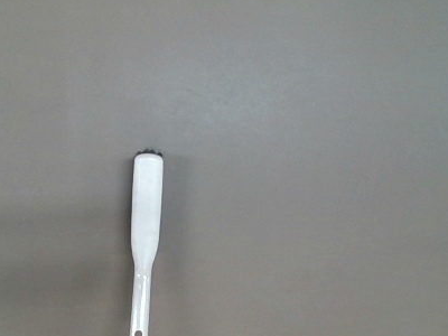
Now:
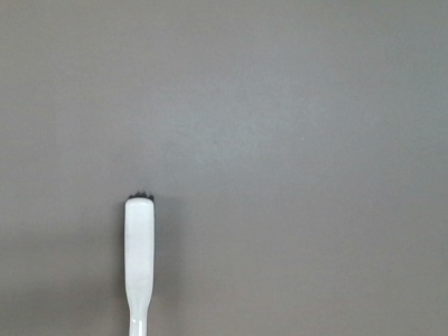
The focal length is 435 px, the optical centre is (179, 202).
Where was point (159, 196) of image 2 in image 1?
[168, 153]
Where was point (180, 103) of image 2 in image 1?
[193, 60]
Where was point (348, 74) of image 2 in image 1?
[362, 39]
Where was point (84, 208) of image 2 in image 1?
[92, 163]
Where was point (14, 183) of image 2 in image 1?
[22, 134]
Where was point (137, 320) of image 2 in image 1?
[141, 275]
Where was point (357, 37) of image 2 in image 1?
[374, 1]
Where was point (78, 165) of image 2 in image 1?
[88, 118]
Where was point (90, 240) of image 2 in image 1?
[97, 194]
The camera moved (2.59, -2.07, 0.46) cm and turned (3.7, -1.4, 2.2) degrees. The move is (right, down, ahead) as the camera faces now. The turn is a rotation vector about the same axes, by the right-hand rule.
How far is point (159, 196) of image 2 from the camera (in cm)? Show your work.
Same point in image 1: (168, 153)
Lens distortion: small
Corrected for the turn = (168, 153) rotated by (-3.7, 1.4, -2.2) degrees = (177, 182)
Shift in x = 177 - 159 = 18 px
Pixels from centre = 177 - 179 = -2 px
Depth = (focal length × move right - pixels from centre × move ahead) / shift = (435 × 2.59 - (-2) × 0.46) / 18 = (1126.65 - (-0.92)) / 18 = 1127.57 / 18 = 62.6 cm
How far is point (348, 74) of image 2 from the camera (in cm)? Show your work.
Same point in image 1: (362, 39)
Lens distortion: small
Corrected for the turn = (362, 39) rotated by (-3.7, 1.4, -2.2) degrees = (365, 62)
Shift in x = 365 - 348 = 17 px
Pixels from centre = 365 - 179 = 186 px
Depth = (focal length × move right - pixels from centre × move ahead) / shift = (435 × 2.59 - 186 × 0.46) / 17 = (1126.65 - 85.56) / 17 = 1041.09 / 17 = 61.2 cm
